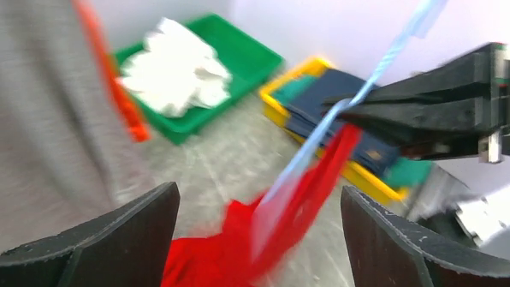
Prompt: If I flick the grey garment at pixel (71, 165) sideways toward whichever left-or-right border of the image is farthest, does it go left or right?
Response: Right

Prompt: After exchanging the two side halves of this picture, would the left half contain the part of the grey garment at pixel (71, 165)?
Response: No

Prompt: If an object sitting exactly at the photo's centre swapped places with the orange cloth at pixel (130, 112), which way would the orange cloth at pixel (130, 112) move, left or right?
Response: Right

